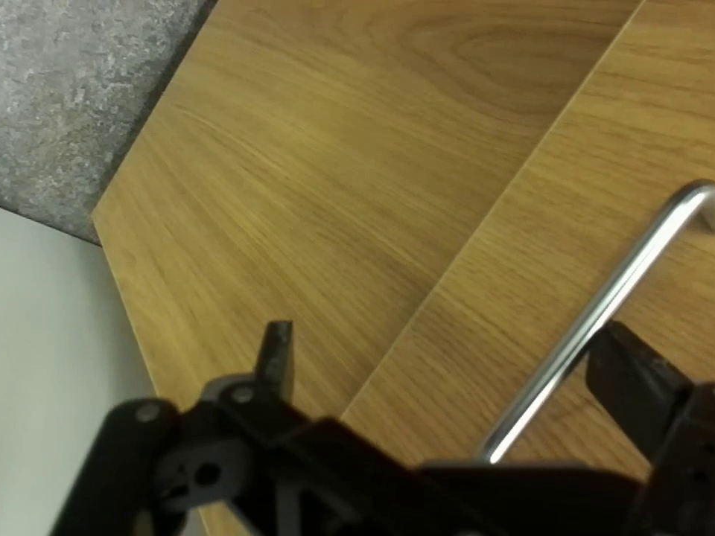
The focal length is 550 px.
Q1. Please compare the spot at pixel (267, 72) and the spot at pixel (30, 127) and say which is nearer to the camera.
A1. The spot at pixel (267, 72).

Q2. Does the spot at pixel (571, 30) fall at a range of less than 60 cm from the camera?
A2. Yes.

Q3. What's the distance from my viewpoint to the spot at pixel (157, 359)? (Unit: cm) Roughly is fine.
A3. 48 cm.

Q4. Which one is more distant from the lens: the spot at pixel (407, 345) or the spot at pixel (445, 87)?
A4. The spot at pixel (445, 87).

Q5. What's the distance from my viewpoint to the spot at pixel (510, 490)? (Unit: cm) Roughly is fine.
A5. 9 cm.

